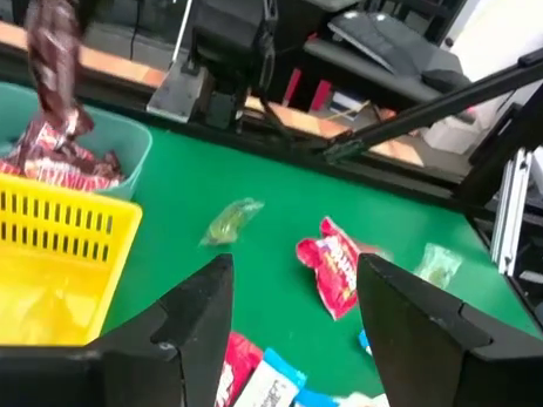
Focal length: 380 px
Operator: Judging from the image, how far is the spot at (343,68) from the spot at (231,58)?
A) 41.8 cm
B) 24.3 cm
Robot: A)
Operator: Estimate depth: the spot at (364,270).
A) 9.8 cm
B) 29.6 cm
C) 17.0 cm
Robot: A)
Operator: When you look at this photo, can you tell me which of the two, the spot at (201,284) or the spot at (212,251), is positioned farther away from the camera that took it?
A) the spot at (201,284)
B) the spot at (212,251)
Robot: B)
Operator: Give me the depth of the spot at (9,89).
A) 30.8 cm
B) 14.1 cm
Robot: A)
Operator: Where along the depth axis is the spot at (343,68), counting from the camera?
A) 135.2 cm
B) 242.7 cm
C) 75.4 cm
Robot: C)
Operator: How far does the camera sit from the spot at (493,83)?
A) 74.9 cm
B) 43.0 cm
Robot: B)
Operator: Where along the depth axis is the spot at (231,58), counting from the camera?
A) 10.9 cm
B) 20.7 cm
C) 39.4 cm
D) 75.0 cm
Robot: C)
